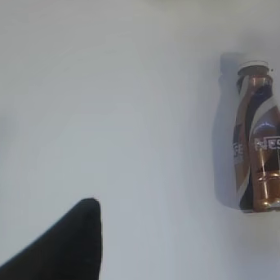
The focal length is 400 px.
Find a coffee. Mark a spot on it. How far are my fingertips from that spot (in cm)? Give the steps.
Where the fingertips would meet: at (194, 225), depth ≈ 12.0 cm
Coffee: at (260, 146), depth ≈ 38.4 cm
Ahead = object depth - fingertip depth = 38.4 - 12.0 = 26.4 cm
Right of the fingertips ≈ 6.9 cm
Down from the fingertips ≈ -0.7 cm
Total distance = √(ahead² + right² + down²) = √(26.4² + 6.9² + (-0.7)²) = 27.3 cm
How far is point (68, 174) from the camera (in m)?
0.421
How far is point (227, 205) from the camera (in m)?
0.425
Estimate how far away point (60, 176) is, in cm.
41.9
